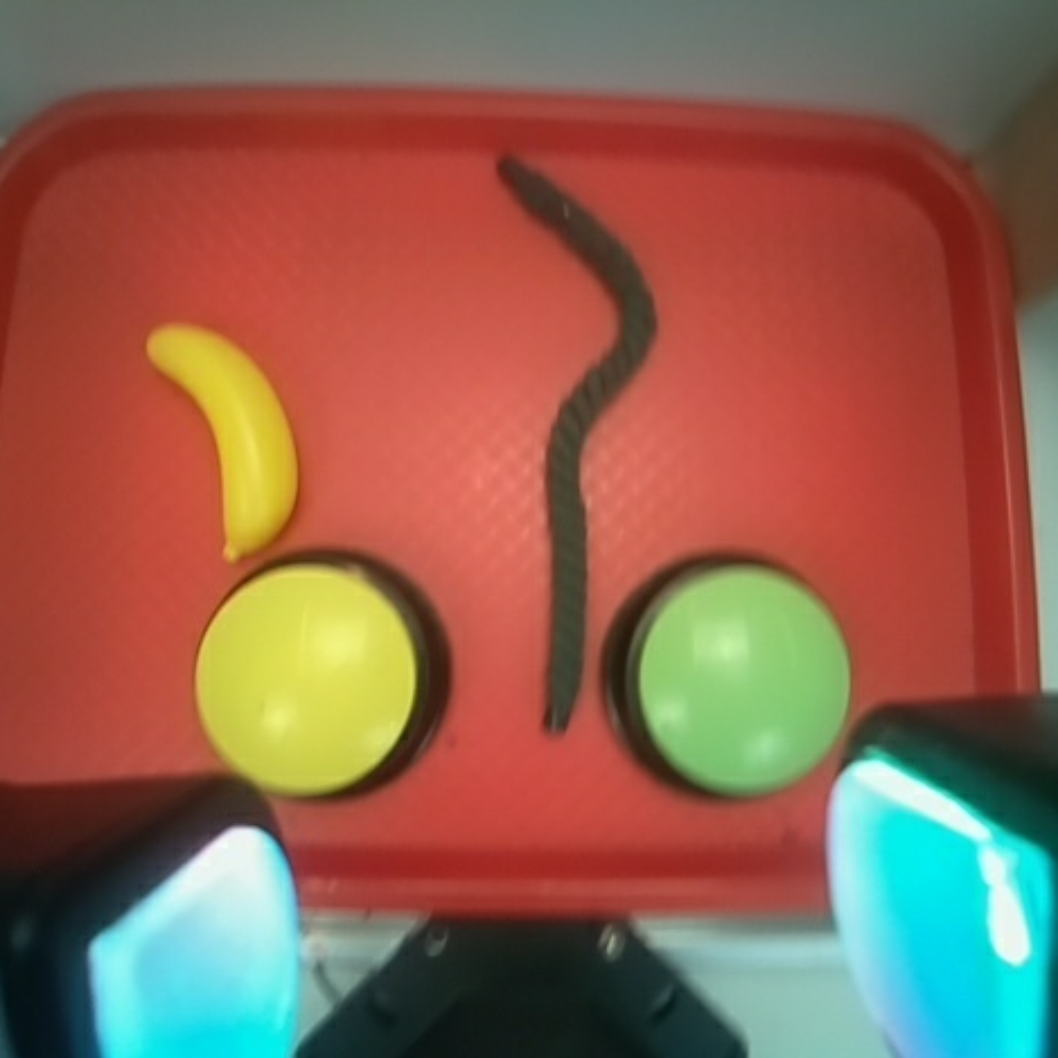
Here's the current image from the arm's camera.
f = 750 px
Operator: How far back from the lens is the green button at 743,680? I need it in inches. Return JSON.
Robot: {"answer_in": 9}
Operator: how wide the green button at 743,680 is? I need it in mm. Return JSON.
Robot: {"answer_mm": 71}
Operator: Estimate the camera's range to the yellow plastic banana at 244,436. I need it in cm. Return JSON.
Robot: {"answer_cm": 25}
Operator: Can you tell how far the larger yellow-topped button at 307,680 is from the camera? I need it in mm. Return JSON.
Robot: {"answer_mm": 232}
